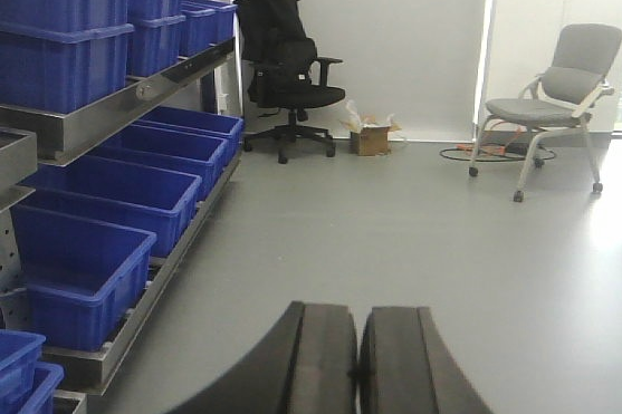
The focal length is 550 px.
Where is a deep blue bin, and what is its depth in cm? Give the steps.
Location: (56, 71)
Edge pixels: (66, 32), (66, 113)
Span in pixels = 113 - 32 = 81 px
Actual span: about 16.0 cm
Distance from the camera = focal length * actual span / span in pixels = 550 * 16.0 / 81 = 108.6 cm
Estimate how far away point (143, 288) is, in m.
1.541
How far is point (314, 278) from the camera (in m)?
2.086
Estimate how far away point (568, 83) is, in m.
3.052
